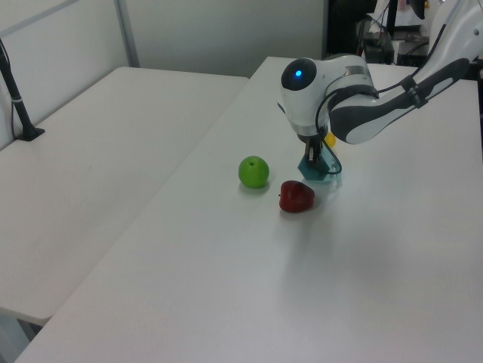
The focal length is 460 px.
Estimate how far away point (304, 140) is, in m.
1.046
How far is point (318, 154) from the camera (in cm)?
112.5
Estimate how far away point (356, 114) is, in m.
0.834
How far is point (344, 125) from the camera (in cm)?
85.0
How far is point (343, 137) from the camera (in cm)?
87.0
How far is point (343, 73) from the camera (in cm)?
87.2
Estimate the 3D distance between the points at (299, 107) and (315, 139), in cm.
15.7
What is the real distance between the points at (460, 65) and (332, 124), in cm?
23.7
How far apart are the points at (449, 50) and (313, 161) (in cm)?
39.2
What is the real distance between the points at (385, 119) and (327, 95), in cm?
12.4
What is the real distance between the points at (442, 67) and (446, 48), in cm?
3.3
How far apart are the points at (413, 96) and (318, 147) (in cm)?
32.2
